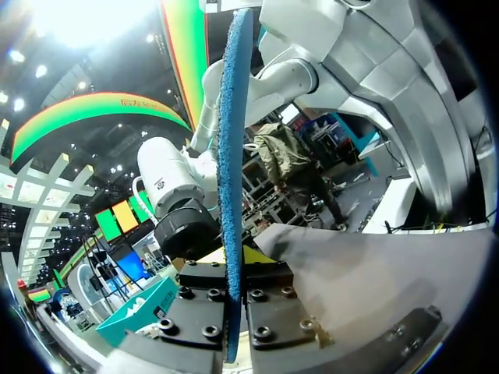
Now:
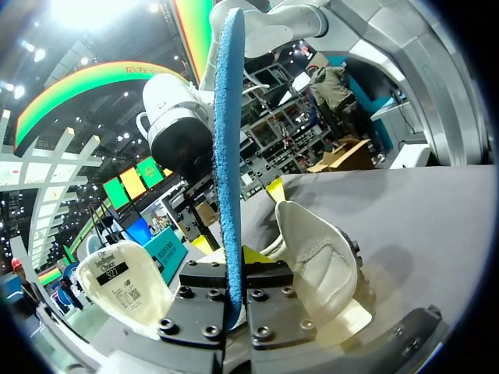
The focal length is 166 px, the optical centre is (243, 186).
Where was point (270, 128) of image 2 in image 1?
[260, 168]
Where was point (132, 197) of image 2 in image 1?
[125, 230]
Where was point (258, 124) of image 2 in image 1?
[249, 164]
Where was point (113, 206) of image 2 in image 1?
[105, 237]
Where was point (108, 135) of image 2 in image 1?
[102, 166]
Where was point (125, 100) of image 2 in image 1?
[119, 131]
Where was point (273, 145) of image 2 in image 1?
[264, 185]
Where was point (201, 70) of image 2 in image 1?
[193, 106]
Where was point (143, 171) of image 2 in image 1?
[136, 204]
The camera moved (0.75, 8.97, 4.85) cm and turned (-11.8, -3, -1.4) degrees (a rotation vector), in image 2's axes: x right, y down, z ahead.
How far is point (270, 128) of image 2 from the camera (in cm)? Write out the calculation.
Same point in image 1: (260, 168)
Lens distortion: small
Without the rotation = (260, 168) rotated by (11.8, 3, 1.4) degrees = (271, 132)
Shift in y = 132 − 128 = 4 px, too small to triangulate
Depth ≈ 240.4 cm
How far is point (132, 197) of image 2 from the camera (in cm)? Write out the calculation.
Same point in image 1: (125, 230)
Lens distortion: too large to triangulate
Depth ≈ 593.0 cm
